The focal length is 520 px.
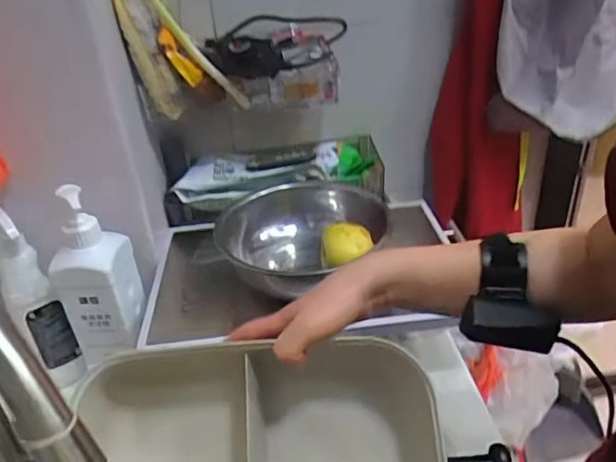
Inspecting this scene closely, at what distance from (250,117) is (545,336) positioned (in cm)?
53.6

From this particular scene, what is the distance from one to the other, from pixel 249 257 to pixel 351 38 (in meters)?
0.361

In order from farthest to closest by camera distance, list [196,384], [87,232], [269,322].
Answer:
1. [87,232]
2. [196,384]
3. [269,322]

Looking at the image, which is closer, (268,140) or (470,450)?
(470,450)

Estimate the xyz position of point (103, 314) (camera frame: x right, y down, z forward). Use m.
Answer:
(-0.251, 0.102, 0.644)

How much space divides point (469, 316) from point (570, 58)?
1.746 feet

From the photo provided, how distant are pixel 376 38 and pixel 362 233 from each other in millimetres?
356

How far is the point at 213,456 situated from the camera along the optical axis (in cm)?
51.8

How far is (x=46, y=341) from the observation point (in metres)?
0.679

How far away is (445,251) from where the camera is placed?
1.459 ft

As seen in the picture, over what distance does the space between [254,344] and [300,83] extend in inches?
16.75

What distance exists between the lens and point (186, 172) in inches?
32.40

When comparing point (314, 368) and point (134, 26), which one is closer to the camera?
point (314, 368)

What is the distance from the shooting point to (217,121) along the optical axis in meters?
0.782

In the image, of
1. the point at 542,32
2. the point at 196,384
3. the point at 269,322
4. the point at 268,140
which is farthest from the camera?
the point at 268,140

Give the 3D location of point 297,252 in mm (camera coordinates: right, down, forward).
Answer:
(-15, 31, 751)

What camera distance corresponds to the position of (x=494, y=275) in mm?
422

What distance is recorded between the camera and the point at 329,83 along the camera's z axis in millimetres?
761

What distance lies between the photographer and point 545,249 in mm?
420

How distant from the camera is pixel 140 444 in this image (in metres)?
0.512

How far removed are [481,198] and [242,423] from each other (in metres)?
0.593

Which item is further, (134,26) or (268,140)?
(268,140)

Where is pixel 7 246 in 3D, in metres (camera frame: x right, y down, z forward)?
(-0.349, 0.018, 0.610)
